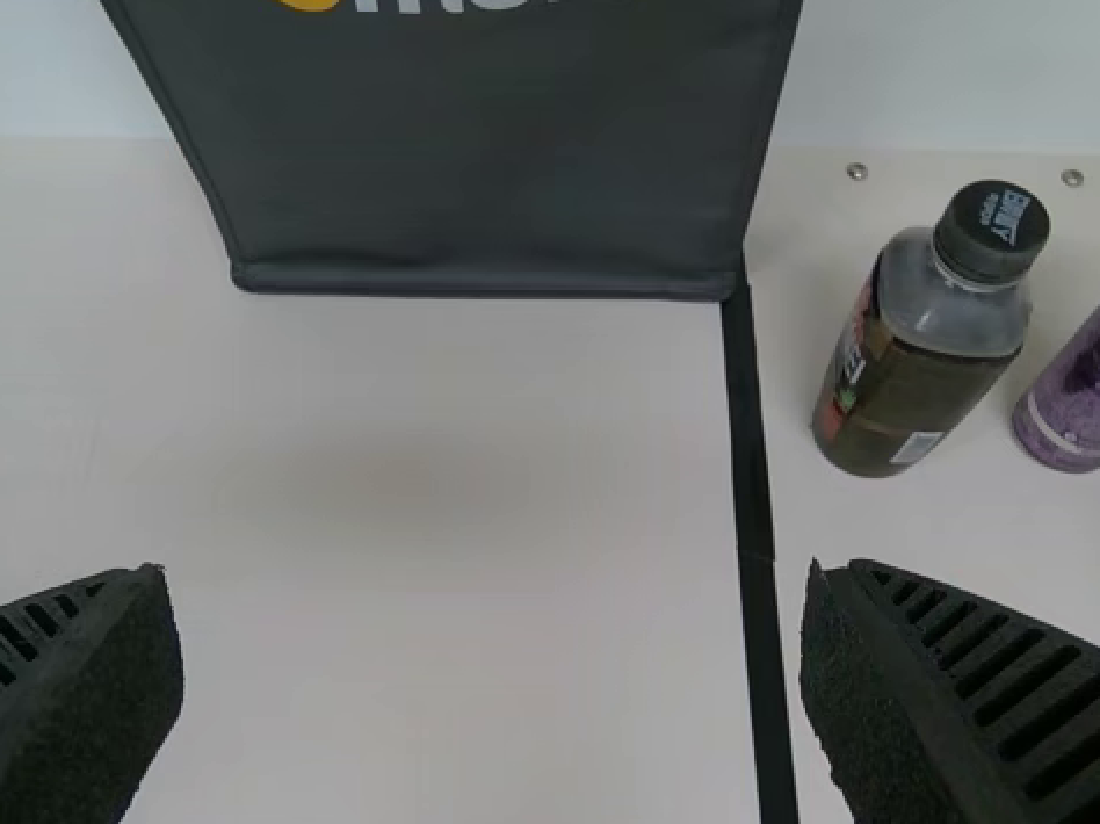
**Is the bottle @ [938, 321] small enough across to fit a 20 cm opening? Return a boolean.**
true

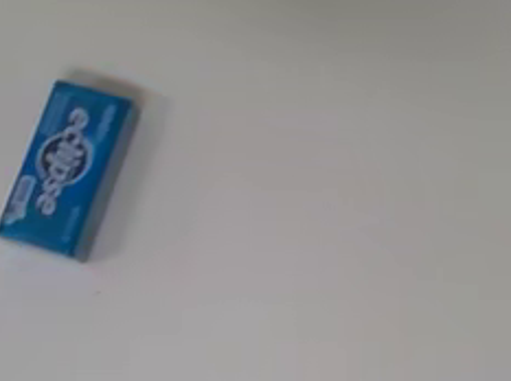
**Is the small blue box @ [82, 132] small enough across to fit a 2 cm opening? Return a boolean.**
false

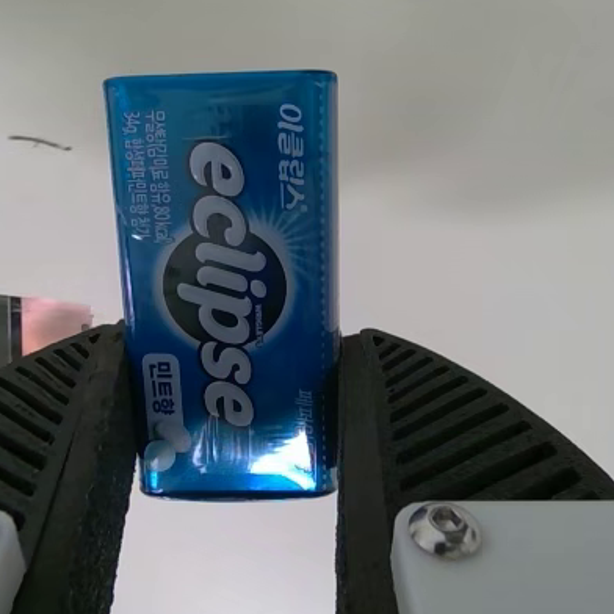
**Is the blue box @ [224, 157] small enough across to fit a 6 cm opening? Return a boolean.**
true

